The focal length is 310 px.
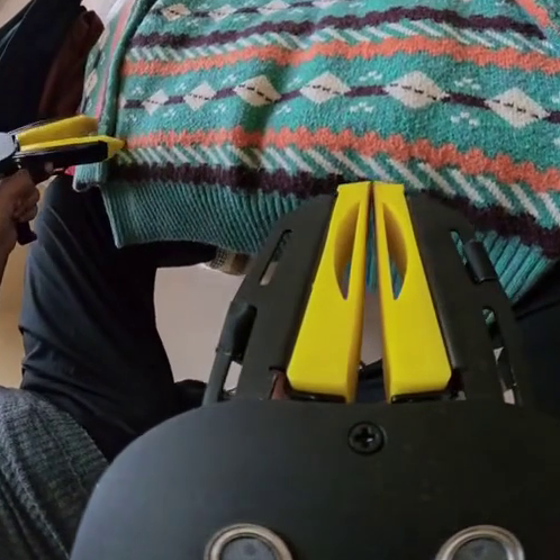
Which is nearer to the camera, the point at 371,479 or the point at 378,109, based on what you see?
the point at 371,479

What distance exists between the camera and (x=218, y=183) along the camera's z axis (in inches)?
11.65

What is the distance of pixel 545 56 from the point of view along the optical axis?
0.138 meters

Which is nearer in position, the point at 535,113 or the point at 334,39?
the point at 535,113

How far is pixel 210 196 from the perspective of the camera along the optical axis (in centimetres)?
31.1

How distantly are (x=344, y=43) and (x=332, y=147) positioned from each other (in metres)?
0.107

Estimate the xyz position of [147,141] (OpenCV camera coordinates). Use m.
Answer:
(-0.160, -0.147, 0.331)

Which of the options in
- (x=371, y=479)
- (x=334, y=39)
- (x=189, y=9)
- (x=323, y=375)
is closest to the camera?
(x=371, y=479)

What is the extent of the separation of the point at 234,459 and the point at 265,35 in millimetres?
348

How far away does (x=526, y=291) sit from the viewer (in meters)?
0.184

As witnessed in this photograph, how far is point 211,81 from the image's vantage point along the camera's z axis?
288 millimetres

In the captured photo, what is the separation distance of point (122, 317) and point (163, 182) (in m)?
0.232

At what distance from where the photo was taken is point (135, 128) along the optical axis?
340mm

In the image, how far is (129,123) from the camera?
0.343m

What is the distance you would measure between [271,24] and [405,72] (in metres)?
0.178

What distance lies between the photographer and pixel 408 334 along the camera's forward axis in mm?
69

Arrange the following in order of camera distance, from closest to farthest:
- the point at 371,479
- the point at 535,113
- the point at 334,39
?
the point at 371,479, the point at 535,113, the point at 334,39

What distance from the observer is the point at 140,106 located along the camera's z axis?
1.105 feet

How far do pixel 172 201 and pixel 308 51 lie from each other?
0.216 metres

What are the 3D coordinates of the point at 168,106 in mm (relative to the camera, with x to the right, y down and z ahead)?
(-137, -183, 316)

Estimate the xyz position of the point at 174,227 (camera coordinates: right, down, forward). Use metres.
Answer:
(-0.125, -0.056, 0.367)

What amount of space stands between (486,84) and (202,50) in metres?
0.312

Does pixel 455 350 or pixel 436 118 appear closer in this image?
pixel 455 350
